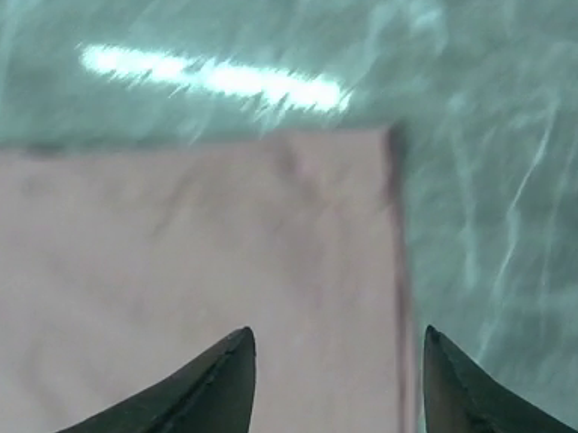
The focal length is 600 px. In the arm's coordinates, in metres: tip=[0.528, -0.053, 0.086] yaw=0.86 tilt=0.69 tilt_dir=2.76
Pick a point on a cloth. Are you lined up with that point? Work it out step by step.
Cloth: pixel (135, 243)
Going straight down, the gripper lands at: (396, 276)
Error right in the image: about -0.106 m
Error up in the image: about 0.009 m
Image right, in the arm's axes = (cos(yaw), sin(yaw)) = (cos(0.86), sin(0.86)) = (0.652, 0.758)
Image up, in the arm's axes = (-sin(yaw), cos(yaw)) = (-0.758, 0.652)
Move = error right * image right + error up * image up = -0.106 * (0.652, 0.758) + 0.009 * (-0.758, 0.652) = (-0.076, -0.074) m
New position = tip + move = (0.528, -0.053) + (-0.076, -0.074) = (0.452, -0.127) m
Distance to move = sqrt((-0.076)^2 + (-0.074)^2) = 0.106 m
Lined up (within 0.02 m)? 0.106 >= 0.02, so no
